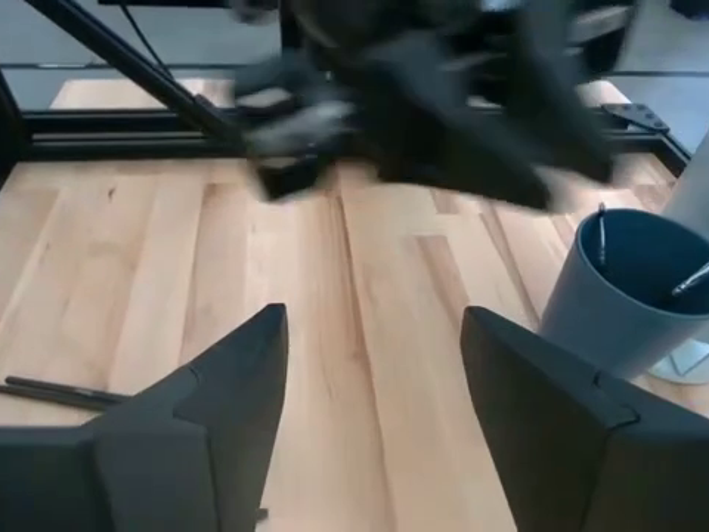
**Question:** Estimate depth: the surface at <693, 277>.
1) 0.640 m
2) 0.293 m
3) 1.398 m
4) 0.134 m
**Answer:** 2

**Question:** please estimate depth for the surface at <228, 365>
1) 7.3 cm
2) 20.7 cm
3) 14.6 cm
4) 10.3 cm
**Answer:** 1

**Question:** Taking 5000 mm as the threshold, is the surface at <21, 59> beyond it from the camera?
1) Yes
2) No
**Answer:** 2

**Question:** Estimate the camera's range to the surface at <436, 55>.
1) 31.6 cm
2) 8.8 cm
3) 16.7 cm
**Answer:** 3

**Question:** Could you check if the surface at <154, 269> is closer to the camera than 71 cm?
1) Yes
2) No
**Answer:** 1

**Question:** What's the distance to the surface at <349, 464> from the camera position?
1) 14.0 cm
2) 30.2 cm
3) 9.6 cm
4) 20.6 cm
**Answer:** 2

